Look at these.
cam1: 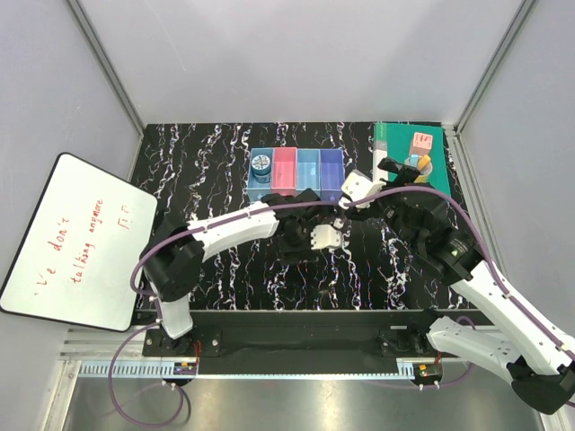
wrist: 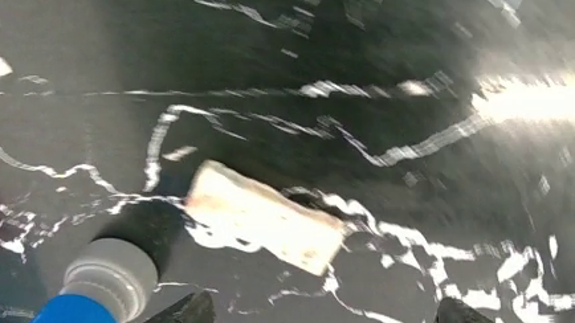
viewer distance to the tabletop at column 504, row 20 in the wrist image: 15.1 cm
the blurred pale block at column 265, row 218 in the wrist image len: 5.6 cm
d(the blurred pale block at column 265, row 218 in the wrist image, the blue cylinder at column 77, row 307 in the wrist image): 7.1 cm
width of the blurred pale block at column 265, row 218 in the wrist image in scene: 2.0 cm
